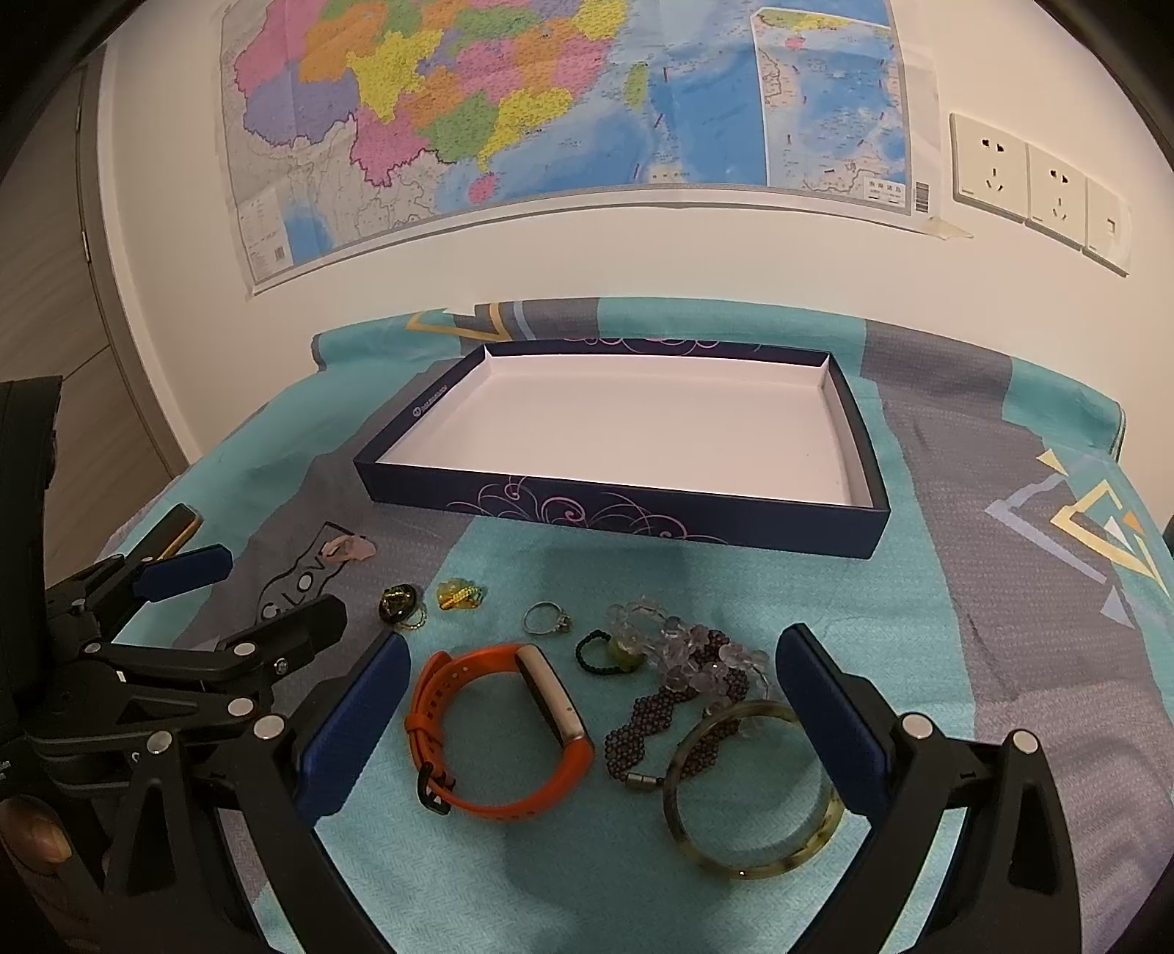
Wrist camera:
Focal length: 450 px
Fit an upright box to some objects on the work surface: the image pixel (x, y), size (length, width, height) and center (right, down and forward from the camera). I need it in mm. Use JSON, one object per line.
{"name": "orange fitness band", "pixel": [443, 675], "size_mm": [65, 61, 22], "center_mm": [-33, 86, 135]}

